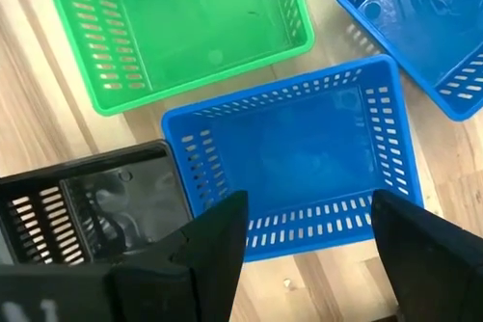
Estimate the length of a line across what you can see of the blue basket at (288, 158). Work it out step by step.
Actual size ≈ 15.3 cm
Opposite edges: (188, 195), (410, 137)
Size in the image = √((410 - 188)² + (195 - 137)²) = 229 px
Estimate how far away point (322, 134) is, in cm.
25.5
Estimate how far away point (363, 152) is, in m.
0.255
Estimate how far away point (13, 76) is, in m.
0.272
